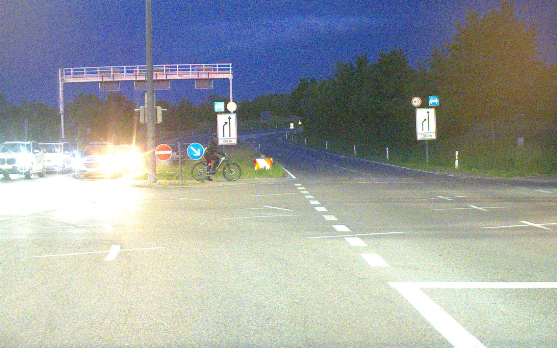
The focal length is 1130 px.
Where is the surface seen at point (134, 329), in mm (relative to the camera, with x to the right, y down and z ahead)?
(-1204, 1291, 9407)

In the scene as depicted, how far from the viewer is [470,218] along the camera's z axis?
23.9 metres

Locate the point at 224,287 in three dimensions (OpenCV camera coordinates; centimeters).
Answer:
(-58, 120, 1207)

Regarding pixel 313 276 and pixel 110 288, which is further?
pixel 313 276

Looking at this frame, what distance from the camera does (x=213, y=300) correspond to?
11.1m

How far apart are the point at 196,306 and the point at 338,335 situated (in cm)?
206

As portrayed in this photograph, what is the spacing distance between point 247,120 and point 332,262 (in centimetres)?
5801

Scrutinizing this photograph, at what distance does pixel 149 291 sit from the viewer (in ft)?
38.4

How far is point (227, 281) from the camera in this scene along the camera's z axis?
1265cm

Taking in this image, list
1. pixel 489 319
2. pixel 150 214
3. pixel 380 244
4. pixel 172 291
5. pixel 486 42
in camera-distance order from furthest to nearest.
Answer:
pixel 486 42, pixel 150 214, pixel 380 244, pixel 172 291, pixel 489 319

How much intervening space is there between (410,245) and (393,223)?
4.56m

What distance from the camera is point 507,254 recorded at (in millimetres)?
16058

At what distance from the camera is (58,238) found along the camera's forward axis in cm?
1846

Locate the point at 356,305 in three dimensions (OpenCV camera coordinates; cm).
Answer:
(74, 125, 1076)

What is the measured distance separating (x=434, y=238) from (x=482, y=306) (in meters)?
7.81

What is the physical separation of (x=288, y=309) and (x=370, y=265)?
3.98 m

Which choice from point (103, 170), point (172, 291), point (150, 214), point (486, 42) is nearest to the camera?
point (172, 291)

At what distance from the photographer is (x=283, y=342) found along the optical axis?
8.74 meters

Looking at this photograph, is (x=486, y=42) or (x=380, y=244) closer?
(x=380, y=244)

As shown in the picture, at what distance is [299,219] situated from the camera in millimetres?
23380

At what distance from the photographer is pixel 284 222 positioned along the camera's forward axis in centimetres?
2234

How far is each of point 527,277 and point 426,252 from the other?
3.16 m

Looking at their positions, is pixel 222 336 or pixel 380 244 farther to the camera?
pixel 380 244
